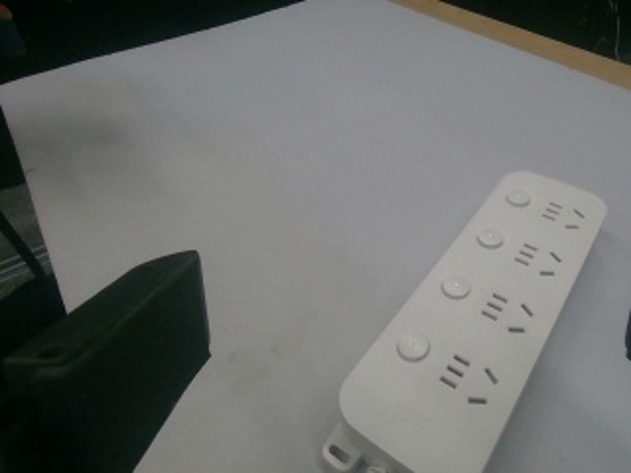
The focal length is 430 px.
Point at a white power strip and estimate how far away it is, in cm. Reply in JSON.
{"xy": [436, 379], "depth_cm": 18.9}
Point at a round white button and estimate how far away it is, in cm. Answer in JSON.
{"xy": [517, 198], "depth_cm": 27.0}
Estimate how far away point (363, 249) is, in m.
0.290
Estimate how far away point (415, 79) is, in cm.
46.3
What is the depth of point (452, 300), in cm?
21.9
